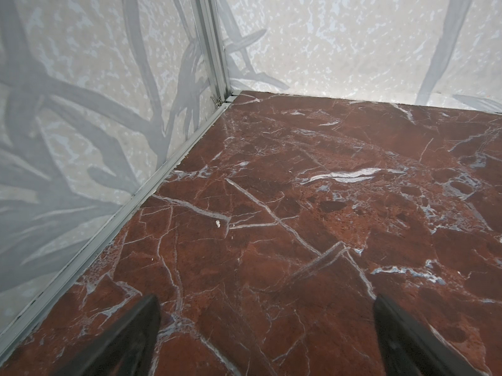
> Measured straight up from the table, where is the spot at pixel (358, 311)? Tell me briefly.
Its height is 0 mm.
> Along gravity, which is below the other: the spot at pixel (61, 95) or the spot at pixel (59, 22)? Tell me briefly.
The spot at pixel (61, 95) is lower.
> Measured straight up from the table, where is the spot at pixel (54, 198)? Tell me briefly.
Its height is 19 mm.
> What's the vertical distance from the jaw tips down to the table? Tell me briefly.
The tips are 77 mm up.
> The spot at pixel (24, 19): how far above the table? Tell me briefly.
Its height is 155 mm.
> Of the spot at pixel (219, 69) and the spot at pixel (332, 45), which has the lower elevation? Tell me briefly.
The spot at pixel (219, 69) is lower.
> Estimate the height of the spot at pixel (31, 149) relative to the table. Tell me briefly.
It's 69 mm up.
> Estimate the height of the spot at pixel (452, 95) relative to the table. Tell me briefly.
It's 0 mm up.
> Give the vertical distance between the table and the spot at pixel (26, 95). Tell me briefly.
Its height is 108 mm.
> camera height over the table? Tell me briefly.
The camera is at 180 mm.
